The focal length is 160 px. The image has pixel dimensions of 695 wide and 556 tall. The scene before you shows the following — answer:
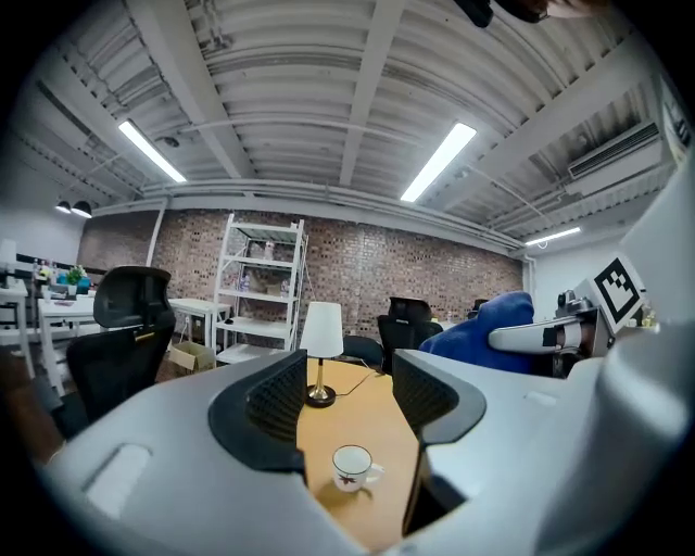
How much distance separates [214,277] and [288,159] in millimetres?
2106

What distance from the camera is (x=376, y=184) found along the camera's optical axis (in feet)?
7.80

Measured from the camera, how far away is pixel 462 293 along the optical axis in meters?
2.92

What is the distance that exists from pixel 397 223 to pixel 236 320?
2.90 metres

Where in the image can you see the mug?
[353, 469]

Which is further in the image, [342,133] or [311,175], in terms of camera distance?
[311,175]

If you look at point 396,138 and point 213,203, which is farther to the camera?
point 213,203

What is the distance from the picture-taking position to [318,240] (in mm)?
2523

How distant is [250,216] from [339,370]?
2.65 metres

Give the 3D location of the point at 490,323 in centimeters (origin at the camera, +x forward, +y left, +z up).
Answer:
(15.3, -16.5, -5.9)

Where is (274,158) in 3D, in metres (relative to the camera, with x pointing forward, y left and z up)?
(1.913, 1.058, 1.620)

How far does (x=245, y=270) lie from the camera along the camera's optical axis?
223.8cm

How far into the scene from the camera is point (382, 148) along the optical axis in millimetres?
1676

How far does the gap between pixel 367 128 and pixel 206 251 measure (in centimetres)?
282.2

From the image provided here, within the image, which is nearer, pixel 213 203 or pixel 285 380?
pixel 285 380

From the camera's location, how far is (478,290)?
3010mm

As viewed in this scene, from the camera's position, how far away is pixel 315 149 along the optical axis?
177.8cm

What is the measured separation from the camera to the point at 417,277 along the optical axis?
9.056ft
